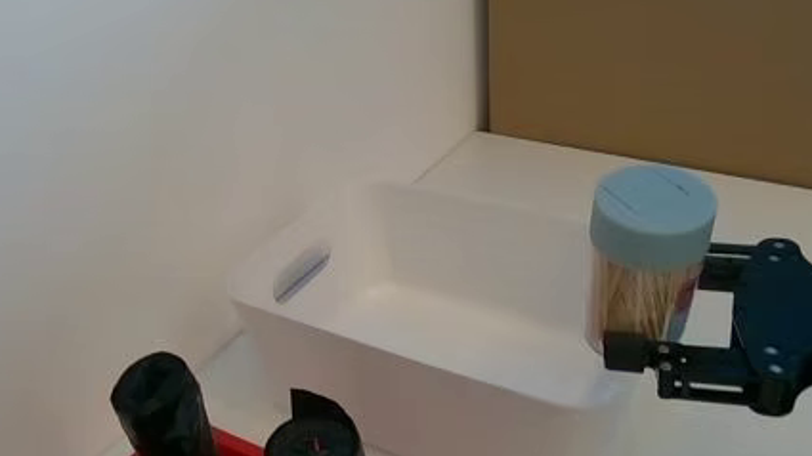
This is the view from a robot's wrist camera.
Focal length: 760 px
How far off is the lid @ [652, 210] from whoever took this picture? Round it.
The depth is 0.31 m.
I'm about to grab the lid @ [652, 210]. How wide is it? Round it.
0.05 m or so.
